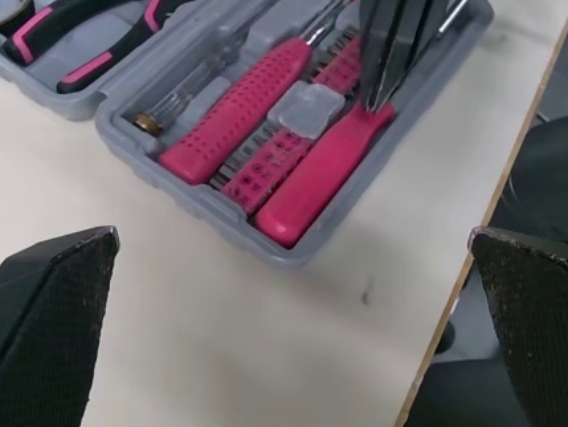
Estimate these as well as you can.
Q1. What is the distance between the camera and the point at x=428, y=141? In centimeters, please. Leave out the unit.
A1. 27.7

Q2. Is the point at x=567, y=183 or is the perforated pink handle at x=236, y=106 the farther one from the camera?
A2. point at x=567, y=183

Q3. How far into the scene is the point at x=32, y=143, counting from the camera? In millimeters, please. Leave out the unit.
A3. 240

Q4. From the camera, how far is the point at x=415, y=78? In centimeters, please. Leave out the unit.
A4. 27.8

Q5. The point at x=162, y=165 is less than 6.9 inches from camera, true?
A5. Nope.

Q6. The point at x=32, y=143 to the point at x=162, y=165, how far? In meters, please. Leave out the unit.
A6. 0.066

